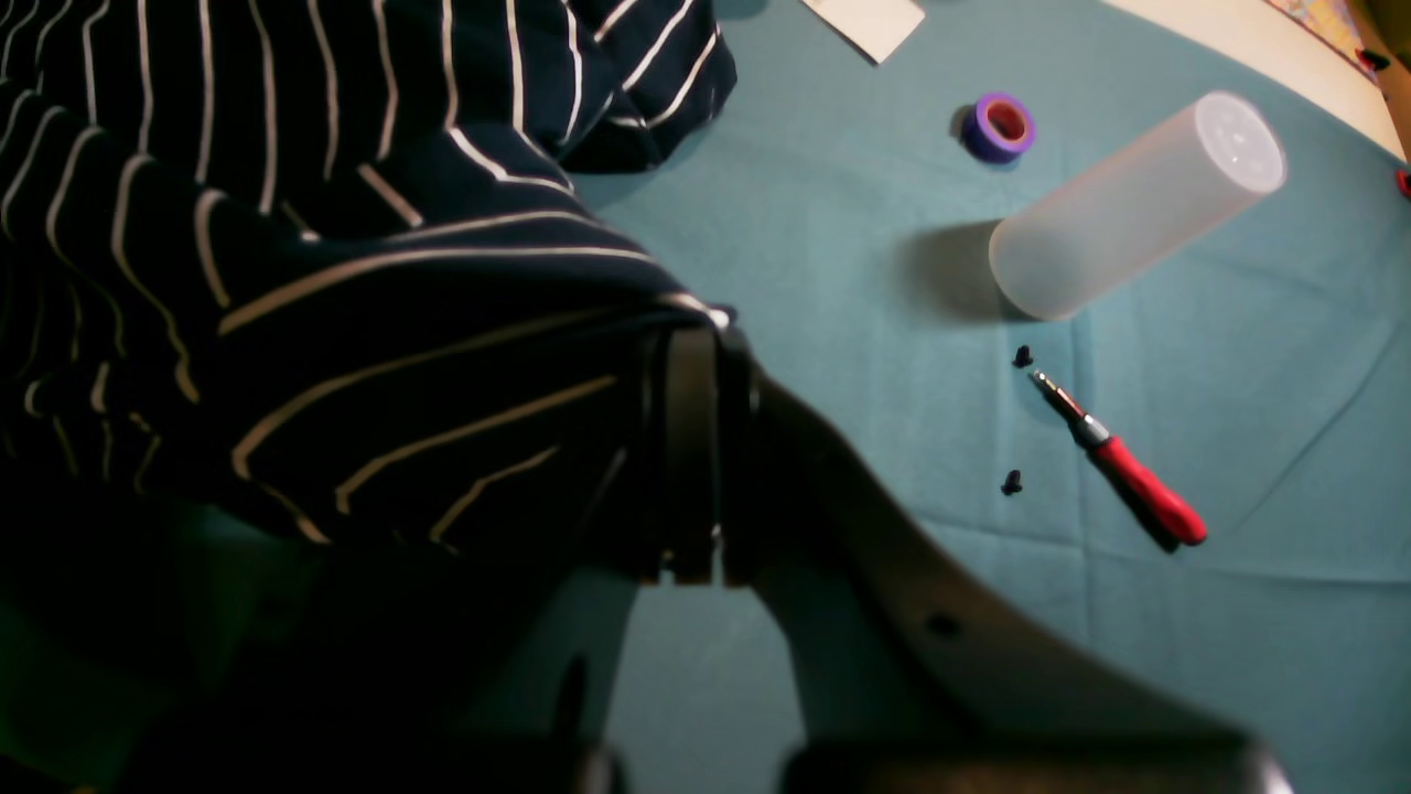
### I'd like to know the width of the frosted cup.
6.6 centimeters.

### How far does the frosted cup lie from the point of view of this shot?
30.9 centimeters.

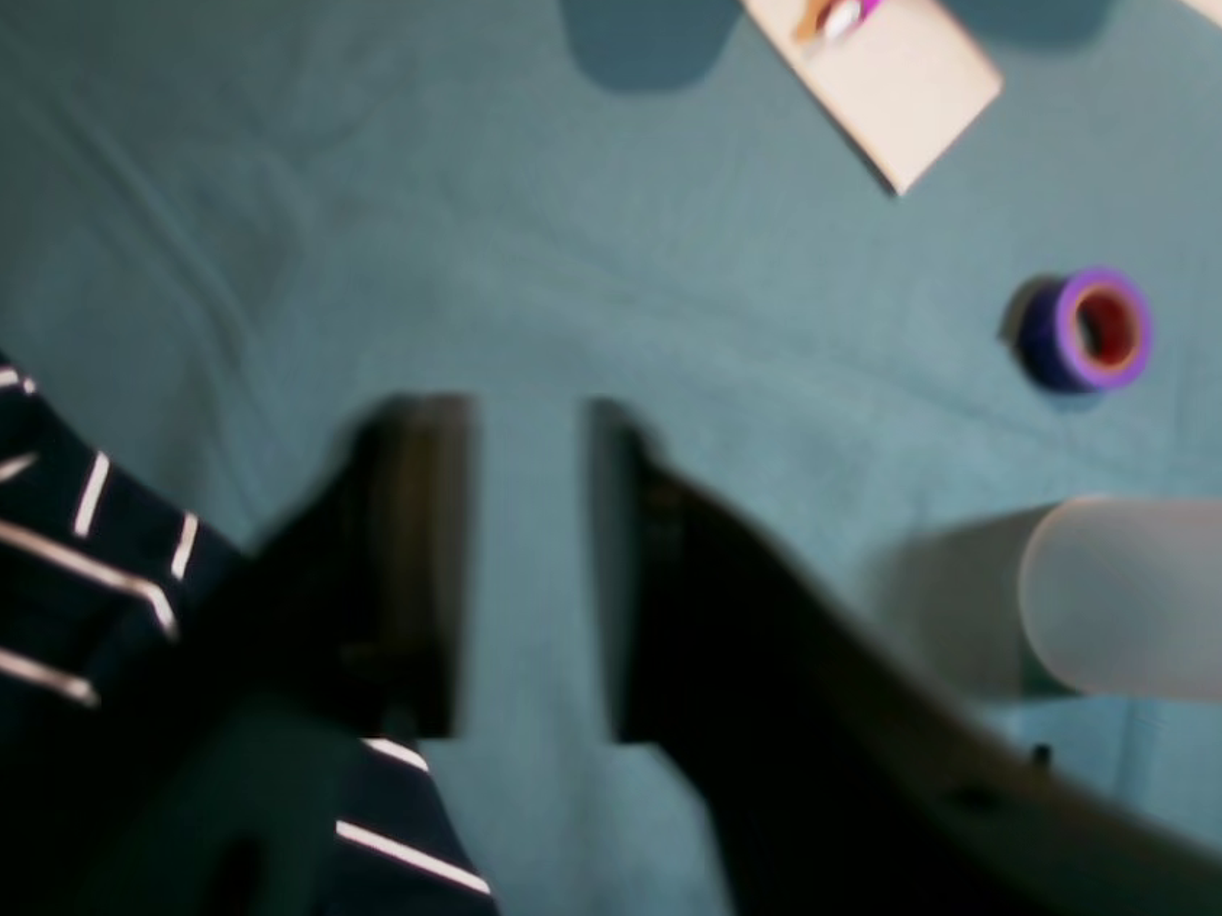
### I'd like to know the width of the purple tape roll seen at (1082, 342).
5.6 centimeters.

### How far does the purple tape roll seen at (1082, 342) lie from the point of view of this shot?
33.4 centimeters.

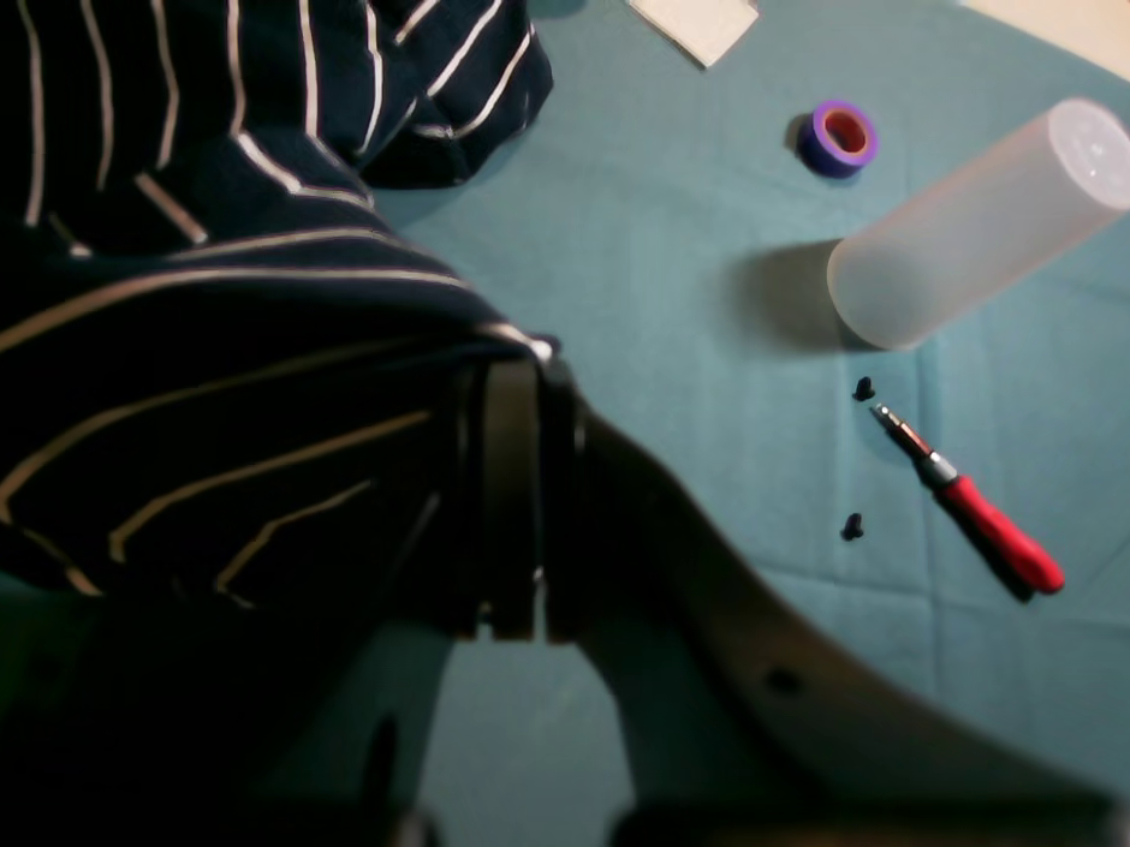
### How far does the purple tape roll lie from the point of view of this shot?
45.5 centimeters.

